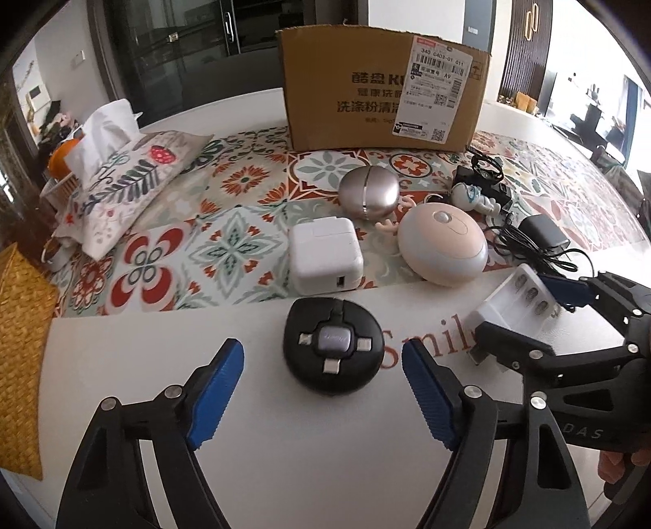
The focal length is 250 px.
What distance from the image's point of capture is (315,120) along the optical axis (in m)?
0.23

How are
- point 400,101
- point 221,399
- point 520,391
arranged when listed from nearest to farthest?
1. point 221,399
2. point 520,391
3. point 400,101

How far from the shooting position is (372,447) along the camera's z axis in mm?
114

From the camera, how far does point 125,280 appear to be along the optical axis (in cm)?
18.5

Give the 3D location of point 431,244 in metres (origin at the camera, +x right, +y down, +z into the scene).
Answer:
(0.071, -0.021, 0.152)

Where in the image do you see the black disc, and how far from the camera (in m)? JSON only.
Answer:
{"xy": [333, 350], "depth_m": 0.120}

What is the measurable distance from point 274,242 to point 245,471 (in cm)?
16.6

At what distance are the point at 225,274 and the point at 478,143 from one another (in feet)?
1.34

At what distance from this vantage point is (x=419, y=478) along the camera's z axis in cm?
10.0

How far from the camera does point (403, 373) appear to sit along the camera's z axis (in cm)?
13.7

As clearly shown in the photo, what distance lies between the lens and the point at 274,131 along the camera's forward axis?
0.32 m

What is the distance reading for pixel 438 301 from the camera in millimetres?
161

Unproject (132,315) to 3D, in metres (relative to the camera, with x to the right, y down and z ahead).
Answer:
(-0.160, 0.033, 0.164)

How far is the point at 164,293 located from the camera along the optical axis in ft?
0.57

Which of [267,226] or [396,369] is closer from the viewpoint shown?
[396,369]

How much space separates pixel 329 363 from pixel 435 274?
0.298ft

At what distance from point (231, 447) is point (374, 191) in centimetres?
20.6

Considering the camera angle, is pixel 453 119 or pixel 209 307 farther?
pixel 453 119
